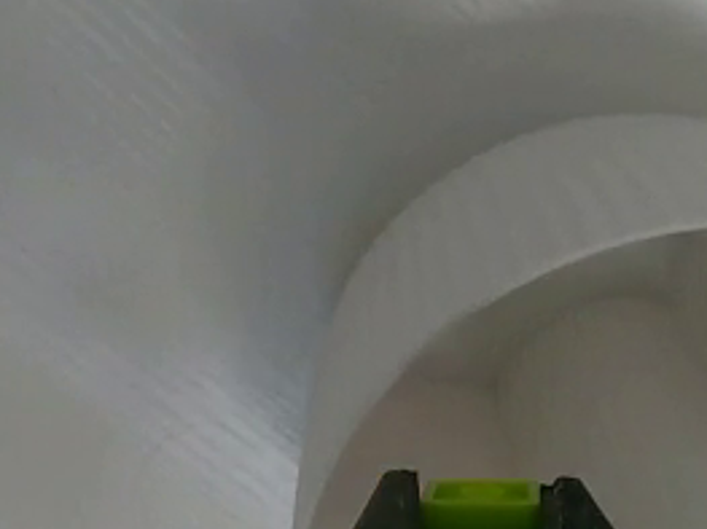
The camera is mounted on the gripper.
**Question:** Estimate how far the spot at pixel (208, 495) lies from the spot at pixel (229, 283) in the physical scene.
**Answer:** About 6.2 cm

**Question:** So how far is the spot at pixel (514, 245) from the spot at pixel (598, 312)?
**Answer:** About 7.1 cm

**Question:** How far apart are the spot at pixel (372, 374) and the spot at pixel (323, 170) in real space, point to point?
**Answer:** About 9.2 cm

**Question:** depth of the spot at pixel (598, 312)
**Answer:** About 22.9 cm

**Question:** How far is the spot at pixel (420, 285) from me, looking through this camera?
**Answer:** About 17.8 cm

**Question:** What's the distance to the spot at pixel (323, 170) from the camera position?
**Answer:** About 25.0 cm

**Question:** the camera and the spot at pixel (514, 245) more than 11 cm apart? True or false?
**Answer:** True

